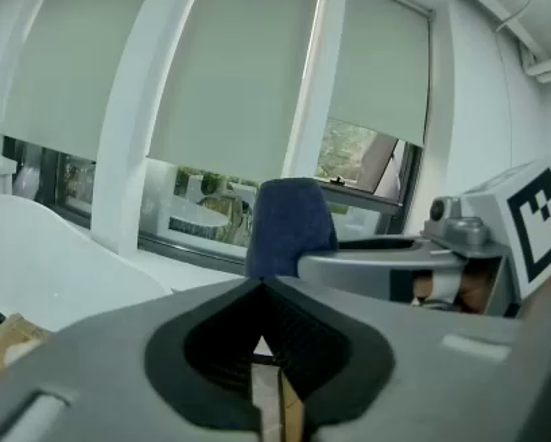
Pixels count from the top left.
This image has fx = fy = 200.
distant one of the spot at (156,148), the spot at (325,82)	The spot at (156,148)
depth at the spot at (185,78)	0.89 m
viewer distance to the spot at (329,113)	1.02 m
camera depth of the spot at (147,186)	1.33 m
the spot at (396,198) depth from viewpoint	1.34 m
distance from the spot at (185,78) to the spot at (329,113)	0.85 m
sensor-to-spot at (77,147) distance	0.92 m
